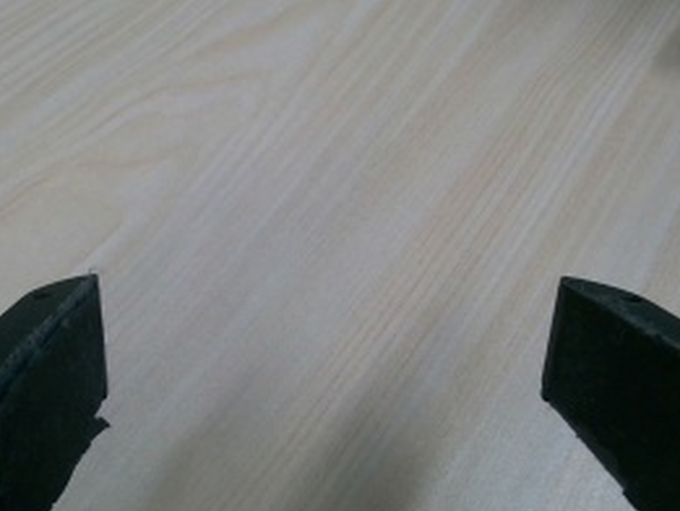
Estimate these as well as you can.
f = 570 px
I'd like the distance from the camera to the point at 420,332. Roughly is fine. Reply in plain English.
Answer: Around 0.15 meters.
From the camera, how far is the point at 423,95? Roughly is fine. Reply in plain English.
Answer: Roughly 0.19 meters.
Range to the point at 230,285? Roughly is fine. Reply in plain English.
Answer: Maybe 0.15 meters.
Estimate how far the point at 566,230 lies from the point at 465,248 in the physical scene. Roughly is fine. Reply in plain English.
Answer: They're about 0.03 meters apart.
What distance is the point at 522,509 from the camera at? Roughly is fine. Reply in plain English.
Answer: Around 0.13 meters.
